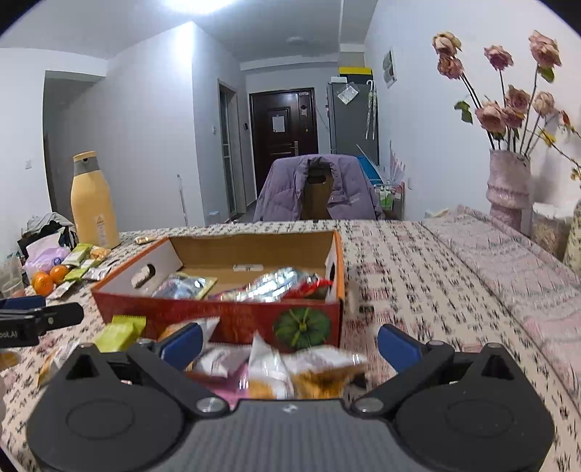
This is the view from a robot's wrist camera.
The camera is separated from pixel (294, 65) by 3.82 meters.
Going straight from pixel (289, 80) to pixel (123, 185) covers 3.25 meters.
Pixel (215, 169) lies at roughly 3.18 meters from the camera.
The actual distance between pixel (294, 65) and pixel (160, 161) is close to 2.99 meters.
The distance between the lens and pixel (142, 127) is 2.50 meters.
